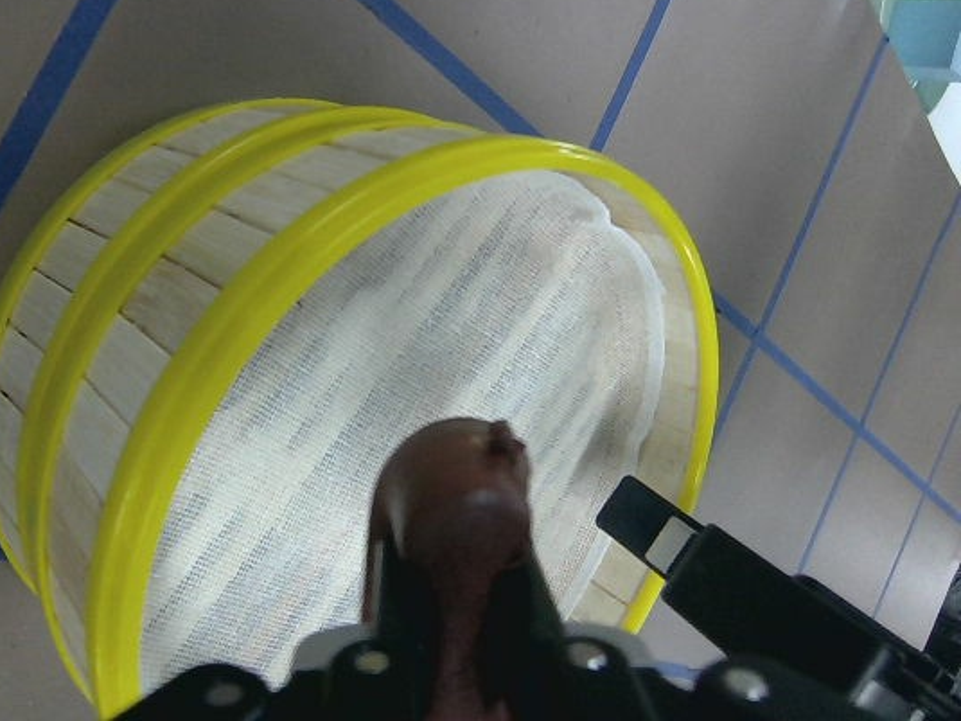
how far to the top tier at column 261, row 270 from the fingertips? 0.077 meters
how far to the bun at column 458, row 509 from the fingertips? 0.031 meters
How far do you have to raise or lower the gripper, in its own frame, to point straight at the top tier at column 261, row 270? up by 0.060 meters
